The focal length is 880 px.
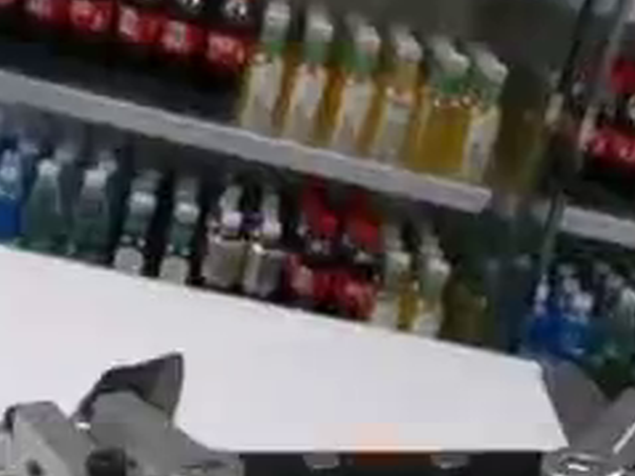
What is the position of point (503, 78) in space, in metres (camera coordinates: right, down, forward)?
(0.318, -0.274, 1.485)

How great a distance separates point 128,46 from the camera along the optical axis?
1.34 meters

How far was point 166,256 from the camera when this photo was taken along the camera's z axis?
1431 mm

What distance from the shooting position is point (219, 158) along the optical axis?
62.46 inches

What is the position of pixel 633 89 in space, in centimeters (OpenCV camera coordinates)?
(53.2, -25.1, 145.8)

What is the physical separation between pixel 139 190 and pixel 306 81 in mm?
334

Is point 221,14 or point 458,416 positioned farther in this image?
point 221,14

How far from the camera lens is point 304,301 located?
4.825ft

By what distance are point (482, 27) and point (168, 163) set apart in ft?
2.12

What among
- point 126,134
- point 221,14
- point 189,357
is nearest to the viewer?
point 189,357

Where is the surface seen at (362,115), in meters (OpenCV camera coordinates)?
(0.072, -0.197, 1.397)

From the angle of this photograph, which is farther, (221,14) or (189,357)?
(221,14)

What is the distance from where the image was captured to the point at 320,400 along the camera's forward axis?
0.55m

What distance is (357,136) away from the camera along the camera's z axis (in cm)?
140.8

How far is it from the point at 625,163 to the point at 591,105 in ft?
0.66

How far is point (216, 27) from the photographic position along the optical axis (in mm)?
1339

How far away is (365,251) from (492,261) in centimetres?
20.7

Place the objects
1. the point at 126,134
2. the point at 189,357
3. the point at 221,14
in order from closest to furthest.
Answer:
the point at 189,357
the point at 221,14
the point at 126,134

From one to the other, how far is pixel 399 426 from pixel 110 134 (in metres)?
1.12

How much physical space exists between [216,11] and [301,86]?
0.575 ft

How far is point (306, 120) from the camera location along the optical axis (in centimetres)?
138.7

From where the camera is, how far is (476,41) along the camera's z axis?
167.3 centimetres

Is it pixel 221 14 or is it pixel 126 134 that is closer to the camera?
pixel 221 14
